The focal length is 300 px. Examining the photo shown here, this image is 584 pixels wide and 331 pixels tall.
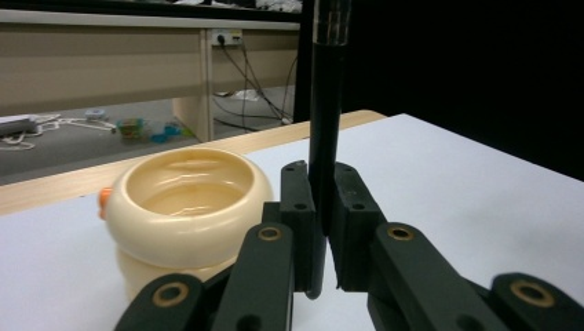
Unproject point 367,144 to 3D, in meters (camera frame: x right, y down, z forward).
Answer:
(0.123, -0.035, 0.490)

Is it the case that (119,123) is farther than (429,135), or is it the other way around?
(119,123)

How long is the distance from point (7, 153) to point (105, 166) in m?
1.80

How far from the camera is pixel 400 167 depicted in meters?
0.43

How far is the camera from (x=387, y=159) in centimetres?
45.2

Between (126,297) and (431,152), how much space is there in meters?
0.45

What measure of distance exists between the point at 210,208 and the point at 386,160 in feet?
0.96

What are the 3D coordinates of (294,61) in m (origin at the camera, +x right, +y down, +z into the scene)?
(0.011, -0.603, 1.729)

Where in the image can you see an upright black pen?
(325, 124)

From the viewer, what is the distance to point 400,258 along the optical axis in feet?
0.20

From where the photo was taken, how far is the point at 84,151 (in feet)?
5.71

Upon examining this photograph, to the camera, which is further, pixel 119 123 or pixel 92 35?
pixel 119 123

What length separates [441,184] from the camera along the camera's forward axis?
0.40 metres

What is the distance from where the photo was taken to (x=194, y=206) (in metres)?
0.24

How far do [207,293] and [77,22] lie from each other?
5.025 ft

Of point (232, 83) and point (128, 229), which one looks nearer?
point (128, 229)

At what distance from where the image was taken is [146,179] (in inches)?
8.31

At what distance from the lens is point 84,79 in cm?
134.7
